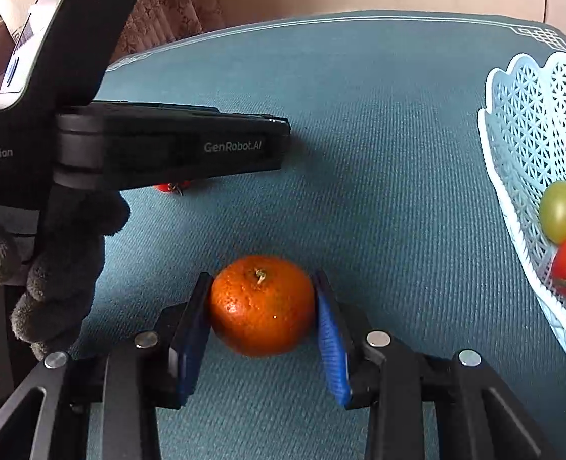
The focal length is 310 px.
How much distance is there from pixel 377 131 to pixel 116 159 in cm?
16.9

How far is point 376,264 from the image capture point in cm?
14.1

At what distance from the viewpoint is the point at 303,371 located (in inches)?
4.75

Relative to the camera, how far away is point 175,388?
6.9cm

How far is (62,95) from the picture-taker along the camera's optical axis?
6.3 cm

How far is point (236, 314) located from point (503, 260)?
12.5 cm

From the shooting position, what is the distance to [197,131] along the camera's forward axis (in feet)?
0.29

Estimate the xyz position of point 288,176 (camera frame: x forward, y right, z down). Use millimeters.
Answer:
(187, 3, -32)

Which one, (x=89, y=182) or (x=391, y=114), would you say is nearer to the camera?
(x=89, y=182)

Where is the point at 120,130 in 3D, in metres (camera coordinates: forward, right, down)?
(0.068, -0.041, -0.025)

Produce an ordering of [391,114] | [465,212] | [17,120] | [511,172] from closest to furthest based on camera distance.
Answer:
[17,120] < [511,172] < [465,212] < [391,114]

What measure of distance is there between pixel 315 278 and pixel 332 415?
5.7 cm

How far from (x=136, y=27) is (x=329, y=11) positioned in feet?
2.85

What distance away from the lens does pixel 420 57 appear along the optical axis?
243mm

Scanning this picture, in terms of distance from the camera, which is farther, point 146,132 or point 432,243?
point 432,243

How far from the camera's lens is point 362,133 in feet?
0.64

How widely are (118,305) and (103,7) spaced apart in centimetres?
15.0

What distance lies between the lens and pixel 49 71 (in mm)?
56

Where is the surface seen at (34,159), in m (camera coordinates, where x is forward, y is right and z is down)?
(0.062, -0.066, -0.017)

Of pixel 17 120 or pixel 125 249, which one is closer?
pixel 17 120

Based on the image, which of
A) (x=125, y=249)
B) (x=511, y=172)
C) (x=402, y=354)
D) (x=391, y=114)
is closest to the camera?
(x=402, y=354)

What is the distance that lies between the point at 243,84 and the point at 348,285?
0.717 ft

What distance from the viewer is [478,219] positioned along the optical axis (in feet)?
0.46
